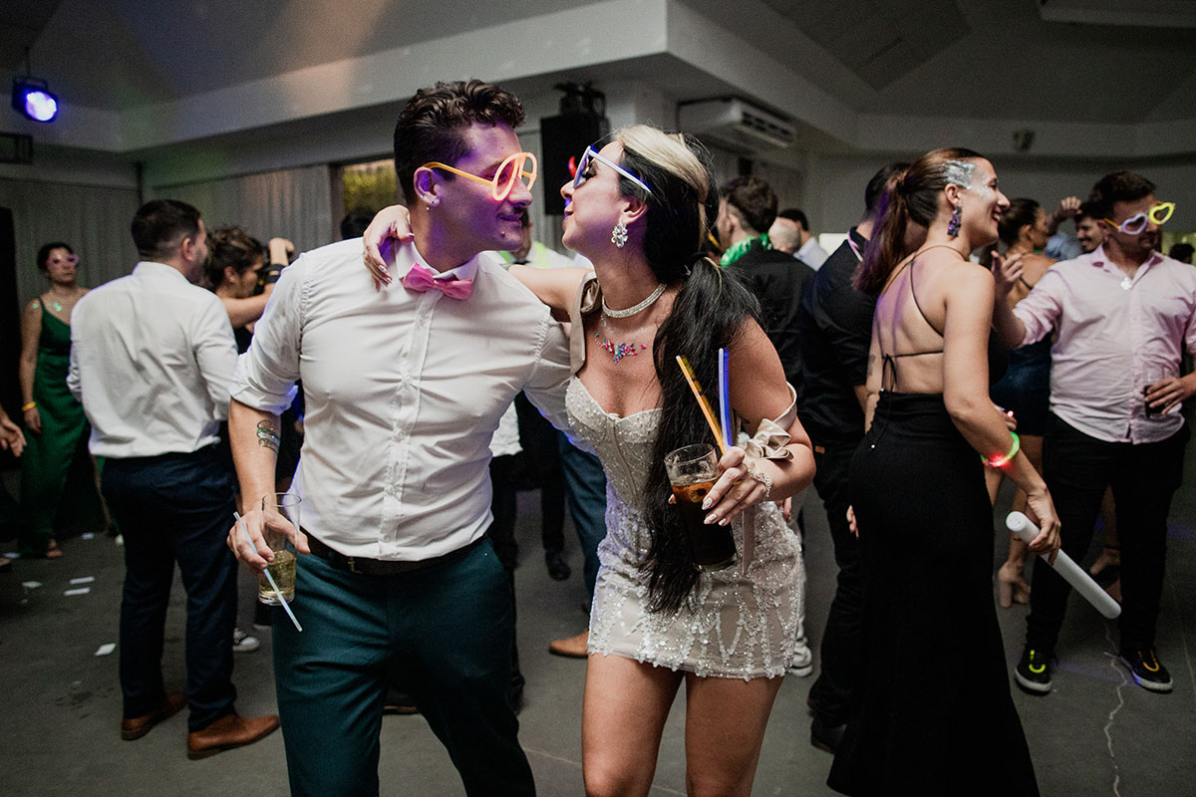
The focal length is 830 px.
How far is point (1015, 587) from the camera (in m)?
4.051
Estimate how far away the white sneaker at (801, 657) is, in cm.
334.2
